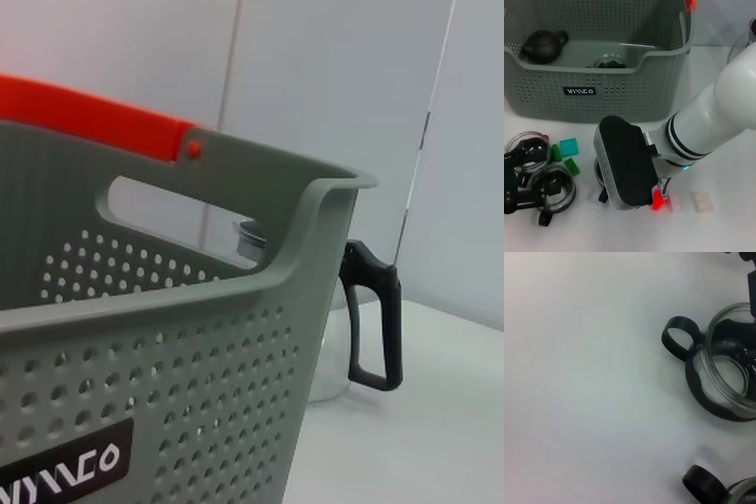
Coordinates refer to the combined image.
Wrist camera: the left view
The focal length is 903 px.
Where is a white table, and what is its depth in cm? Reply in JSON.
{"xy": [488, 451], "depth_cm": 64.6}
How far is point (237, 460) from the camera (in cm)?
36.7
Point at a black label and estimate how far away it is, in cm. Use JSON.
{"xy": [57, 485], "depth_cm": 27.3}
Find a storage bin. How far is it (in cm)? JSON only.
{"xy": [116, 422], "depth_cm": 28.8}
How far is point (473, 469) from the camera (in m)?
0.611
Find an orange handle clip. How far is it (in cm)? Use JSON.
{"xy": [42, 97], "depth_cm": 50.4}
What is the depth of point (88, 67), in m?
0.561
